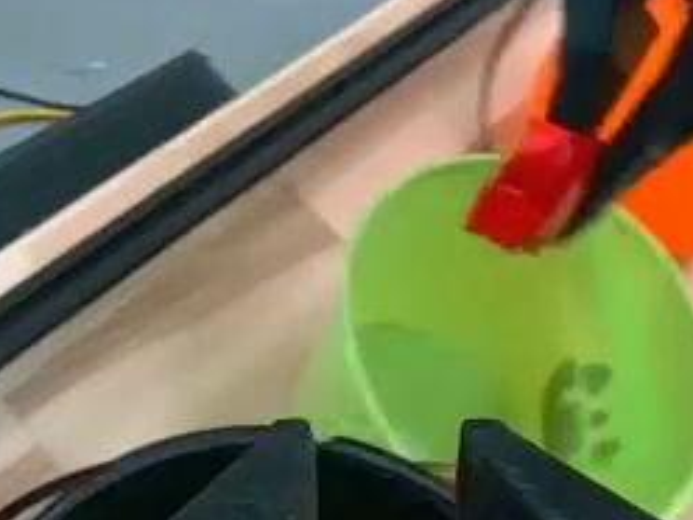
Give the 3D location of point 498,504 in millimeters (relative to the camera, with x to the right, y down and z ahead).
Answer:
(15, 24, 88)

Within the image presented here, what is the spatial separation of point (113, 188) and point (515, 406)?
0.684ft

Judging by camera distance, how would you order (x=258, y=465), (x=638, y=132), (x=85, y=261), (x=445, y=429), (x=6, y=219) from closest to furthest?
(x=258, y=465) < (x=638, y=132) < (x=85, y=261) < (x=445, y=429) < (x=6, y=219)

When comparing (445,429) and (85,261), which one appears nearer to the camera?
(85,261)

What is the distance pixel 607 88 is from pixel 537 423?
18.6 centimetres

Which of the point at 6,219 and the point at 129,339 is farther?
the point at 6,219

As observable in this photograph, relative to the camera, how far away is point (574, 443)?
38.5 cm

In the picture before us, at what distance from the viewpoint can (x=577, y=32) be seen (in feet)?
0.87

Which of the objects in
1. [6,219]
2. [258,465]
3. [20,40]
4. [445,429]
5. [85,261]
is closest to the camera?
[258,465]

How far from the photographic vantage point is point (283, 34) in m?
1.63

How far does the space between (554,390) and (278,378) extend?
0.399 ft

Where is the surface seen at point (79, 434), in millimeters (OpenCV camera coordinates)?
(-107, 70, 357)

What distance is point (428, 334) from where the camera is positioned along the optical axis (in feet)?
1.40

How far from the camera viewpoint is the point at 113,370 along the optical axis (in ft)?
1.23

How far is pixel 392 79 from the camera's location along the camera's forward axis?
1.630 ft

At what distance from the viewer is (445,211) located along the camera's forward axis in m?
0.35

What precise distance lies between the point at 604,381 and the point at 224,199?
7.38 inches

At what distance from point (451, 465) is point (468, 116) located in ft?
0.68

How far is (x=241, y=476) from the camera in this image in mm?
87

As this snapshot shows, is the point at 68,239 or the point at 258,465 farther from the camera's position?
the point at 68,239

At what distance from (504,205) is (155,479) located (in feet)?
0.43

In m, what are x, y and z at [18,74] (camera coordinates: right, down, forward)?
(-0.516, -0.290, 1.408)

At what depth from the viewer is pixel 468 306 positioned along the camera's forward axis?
1.327ft
